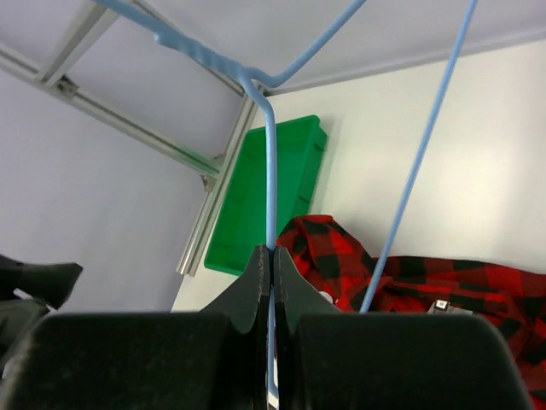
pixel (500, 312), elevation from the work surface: 3.6cm.
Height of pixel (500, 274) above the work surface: 2.6cm.
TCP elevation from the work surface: 41.4cm.
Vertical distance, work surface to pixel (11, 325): 44.0cm.
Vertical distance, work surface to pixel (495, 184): 0.0cm.
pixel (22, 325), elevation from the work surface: 43.3cm.
